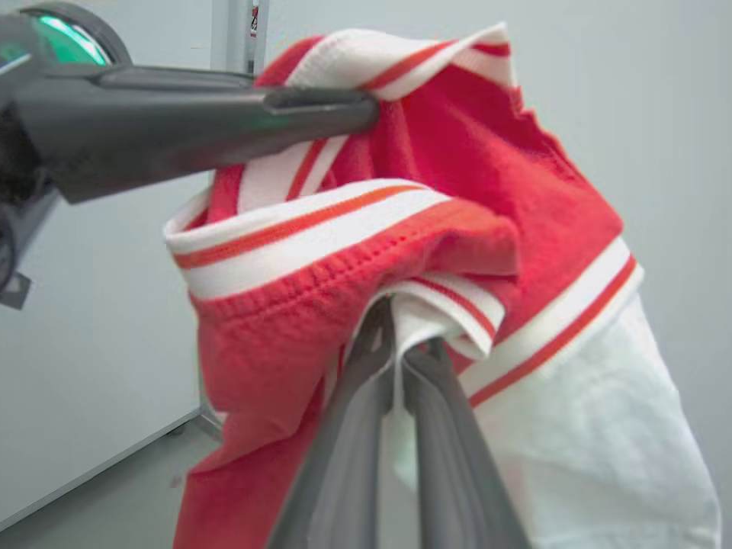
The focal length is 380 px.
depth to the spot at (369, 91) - 0.114 meters
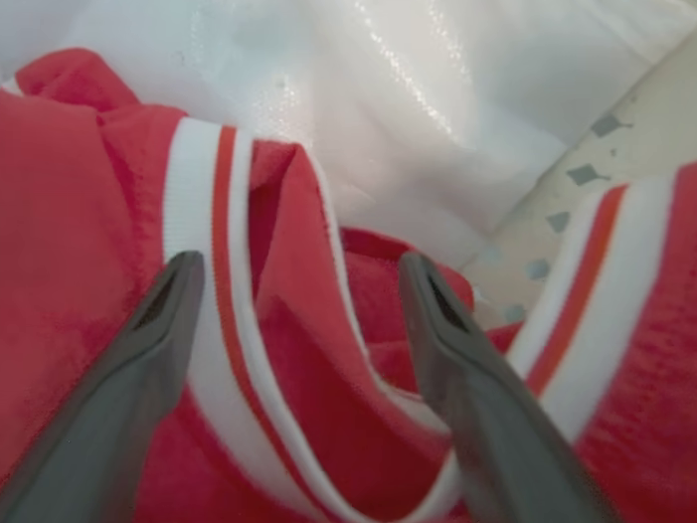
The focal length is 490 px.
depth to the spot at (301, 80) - 0.125 meters
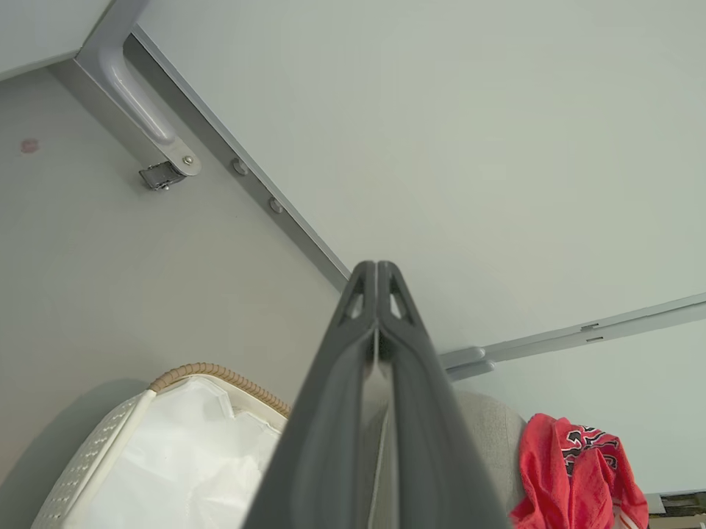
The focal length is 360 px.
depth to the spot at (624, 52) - 0.428 meters
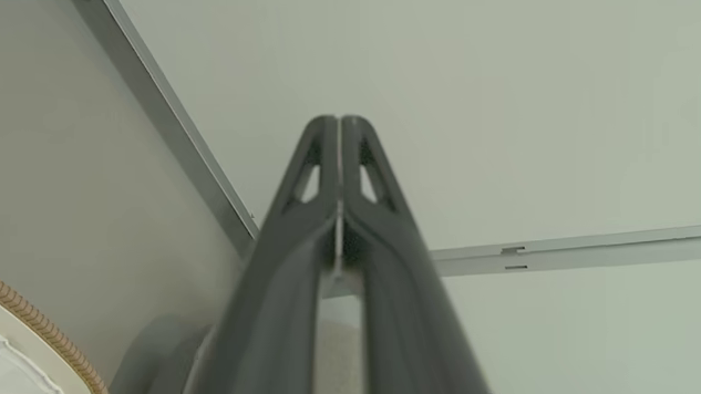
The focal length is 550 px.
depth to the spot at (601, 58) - 0.604 meters
